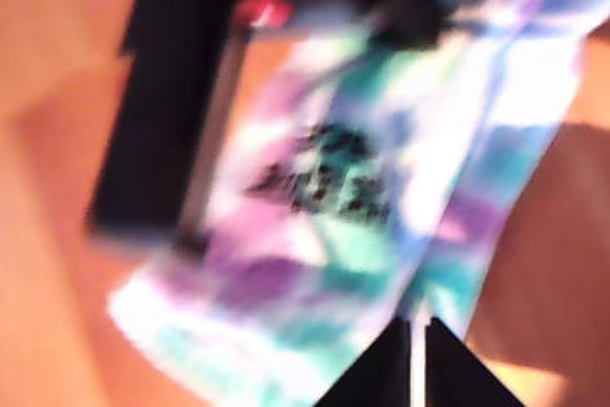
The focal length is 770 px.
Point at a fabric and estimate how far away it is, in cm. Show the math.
Position in the image: (372, 174)
Endpoints: (292, 58), (507, 213)
Span in pixels = √((507 - 292)² + (213 - 58)²) = 265 px
Real span ≈ 7.7 cm
Depth = focal length × real span / span in pixels = 770 × 7.7 / 265 = 22.4 cm
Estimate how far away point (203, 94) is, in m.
0.131
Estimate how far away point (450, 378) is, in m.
0.105
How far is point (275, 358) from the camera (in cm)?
21.4
